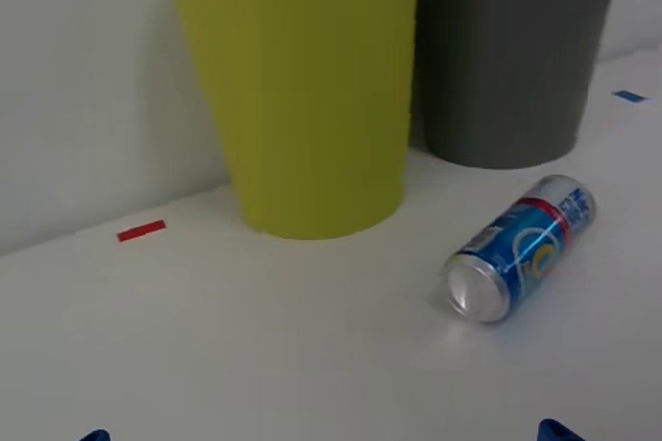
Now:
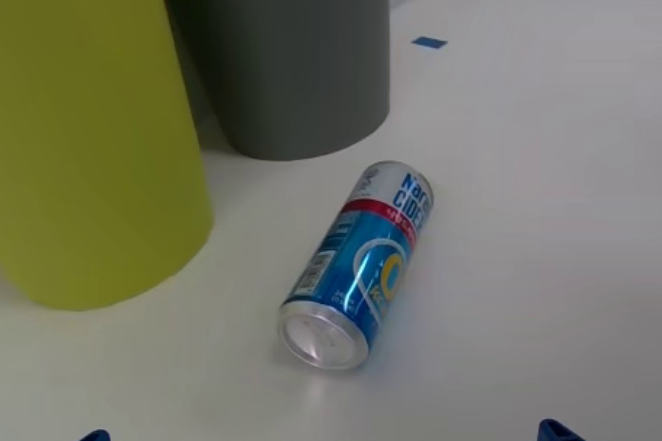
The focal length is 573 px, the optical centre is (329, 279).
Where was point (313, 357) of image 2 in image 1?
[461, 306]
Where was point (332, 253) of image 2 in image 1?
[499, 229]
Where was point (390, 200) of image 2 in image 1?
[557, 203]
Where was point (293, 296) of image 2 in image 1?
[461, 251]
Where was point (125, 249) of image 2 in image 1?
[336, 197]
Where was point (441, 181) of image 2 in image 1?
[606, 208]
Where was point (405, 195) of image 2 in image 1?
[570, 203]
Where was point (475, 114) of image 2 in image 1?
[654, 162]
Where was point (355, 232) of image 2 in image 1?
[522, 219]
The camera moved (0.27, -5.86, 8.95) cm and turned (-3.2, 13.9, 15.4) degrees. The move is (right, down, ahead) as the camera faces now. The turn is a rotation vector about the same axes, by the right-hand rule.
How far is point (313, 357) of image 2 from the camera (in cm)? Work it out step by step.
In image 1: (461, 306)
Lens distortion: small
With the camera's turn undone = (461, 306) rotated by (3.2, -13.9, -15.4) degrees = (319, 257)
Shift in y = 257 − 357 = -100 px
Pixels from centre = 257 − 279 = -22 px
Depth = (focal length × move down − pixels from centre × move ahead) / shift = (573 × (-5.86) − (-22) × 8.95) / (-100) = (-3357.78 − (-196.9)) / (-100) = -3160.88 / (-100) = 31.6 cm
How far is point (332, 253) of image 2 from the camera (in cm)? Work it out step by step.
In image 1: (499, 229)
Lens distortion: small
With the camera's turn undone = (499, 229) rotated by (3.2, -13.9, -15.4) degrees = (335, 175)
Shift in y = 175 − 253 = -78 px
Pixels from centre = 175 − 279 = -104 px
Depth = (focal length × move down − pixels from centre × move ahead) / shift = (573 × (-5.86) − (-104) × 8.95) / (-78) = (-3357.78 − (-930.8)) / (-78) = -2426.98 / (-78) = 31.1 cm
